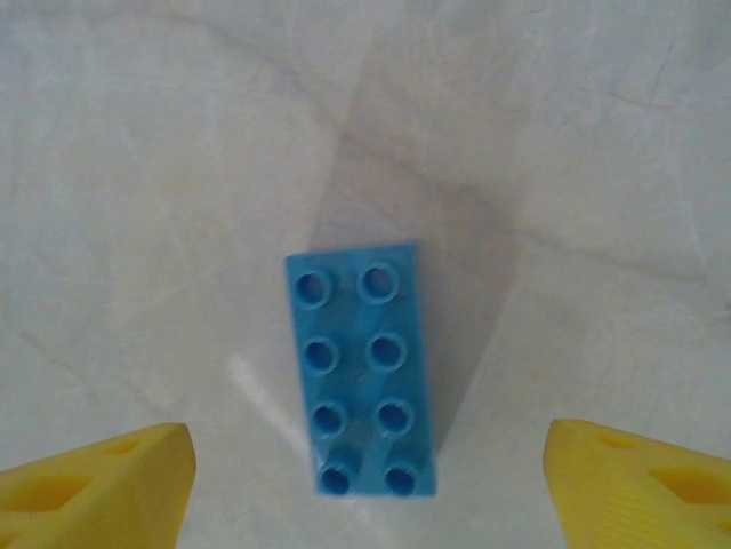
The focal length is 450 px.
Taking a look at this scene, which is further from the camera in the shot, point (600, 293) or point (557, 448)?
point (600, 293)

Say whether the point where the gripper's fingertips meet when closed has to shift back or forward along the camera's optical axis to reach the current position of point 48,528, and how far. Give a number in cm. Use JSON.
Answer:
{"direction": "back", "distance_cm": 3.7}

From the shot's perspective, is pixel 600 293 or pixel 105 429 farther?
pixel 105 429

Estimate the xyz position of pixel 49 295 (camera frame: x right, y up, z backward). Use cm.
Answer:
(-10.2, -0.6, -14.6)

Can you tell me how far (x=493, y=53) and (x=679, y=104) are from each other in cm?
4.5

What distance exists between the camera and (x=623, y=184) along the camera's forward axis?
110mm

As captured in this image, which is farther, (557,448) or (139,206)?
(139,206)

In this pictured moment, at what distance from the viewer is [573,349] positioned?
0.387 ft

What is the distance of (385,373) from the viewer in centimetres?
10.6

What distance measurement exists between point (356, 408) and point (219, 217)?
6.7cm

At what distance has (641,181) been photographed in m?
0.109

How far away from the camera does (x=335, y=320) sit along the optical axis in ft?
0.352

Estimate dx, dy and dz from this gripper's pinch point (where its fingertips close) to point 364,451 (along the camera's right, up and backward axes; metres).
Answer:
(0.000, -0.008, -0.018)

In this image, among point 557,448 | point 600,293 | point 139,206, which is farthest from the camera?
point 139,206

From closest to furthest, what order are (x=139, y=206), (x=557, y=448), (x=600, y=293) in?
(x=557, y=448) < (x=600, y=293) < (x=139, y=206)

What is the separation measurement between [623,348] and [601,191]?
41 millimetres

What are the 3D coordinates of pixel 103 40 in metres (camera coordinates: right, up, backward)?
(-0.075, 0.069, -0.130)

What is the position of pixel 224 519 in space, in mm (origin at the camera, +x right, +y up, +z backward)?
(-44, -80, -146)

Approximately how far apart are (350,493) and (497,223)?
0.078 meters

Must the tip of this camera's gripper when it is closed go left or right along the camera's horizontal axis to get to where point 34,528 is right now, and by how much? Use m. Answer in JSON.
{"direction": "left", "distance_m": 0.043}

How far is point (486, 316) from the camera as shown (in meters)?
0.121

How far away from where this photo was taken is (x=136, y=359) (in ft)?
0.471

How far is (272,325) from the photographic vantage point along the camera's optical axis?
0.133 metres

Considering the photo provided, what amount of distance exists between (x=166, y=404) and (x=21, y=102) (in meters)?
0.105

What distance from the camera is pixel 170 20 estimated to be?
126 mm

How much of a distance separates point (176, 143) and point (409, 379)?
94 millimetres

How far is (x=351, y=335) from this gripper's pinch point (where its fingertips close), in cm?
2.5
